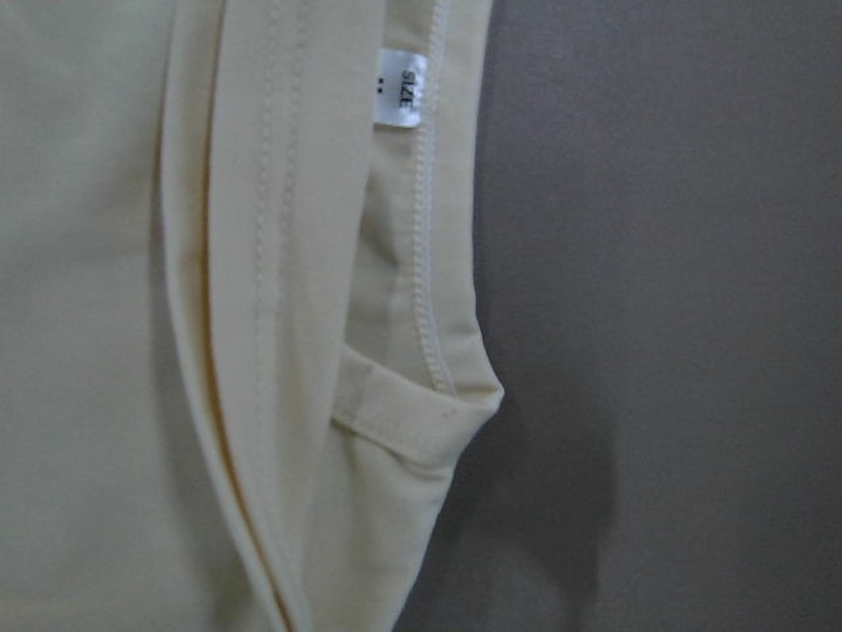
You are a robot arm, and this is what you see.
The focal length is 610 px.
With x growing to the right, is centre_x minus the fabric near column 203, row 184's x less than zero? Answer: no
If I push the fabric near column 203, row 184 from its right side, will it move away from the centre or toward the centre of the photo? Answer: away from the centre
